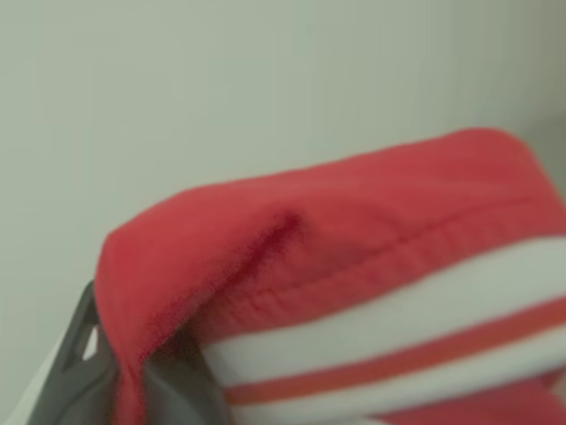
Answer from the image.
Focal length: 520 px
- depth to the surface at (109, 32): 519 mm
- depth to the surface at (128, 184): 570 mm
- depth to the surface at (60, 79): 489 mm
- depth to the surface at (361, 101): 844 mm
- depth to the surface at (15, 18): 445 mm
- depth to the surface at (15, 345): 497 mm
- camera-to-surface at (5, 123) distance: 455 mm
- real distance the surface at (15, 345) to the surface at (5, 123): 237 mm
